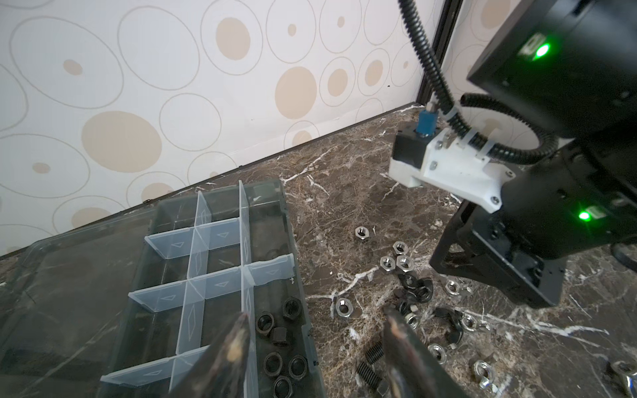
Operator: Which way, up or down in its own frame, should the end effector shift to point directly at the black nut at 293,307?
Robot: In the tool frame, pointing straight at the black nut at 293,307 requires the gripper to move down.
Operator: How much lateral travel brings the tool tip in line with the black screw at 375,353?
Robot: I need to move sideways to line up with the black screw at 375,353, and the move is 2.5 inches to the right.
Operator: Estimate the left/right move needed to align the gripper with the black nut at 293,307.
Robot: Taken left-right from the claw, the black nut at 293,307 is located 1.1 inches to the left.
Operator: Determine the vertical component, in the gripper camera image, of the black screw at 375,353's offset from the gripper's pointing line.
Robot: For the arm to point straight at the black screw at 375,353, its up/down shift in the gripper's own frame is 6.5 inches down.
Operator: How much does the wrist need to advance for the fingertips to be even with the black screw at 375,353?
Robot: In the gripper's forward direction, the gap from the tips to the black screw at 375,353 measures 3.3 inches.
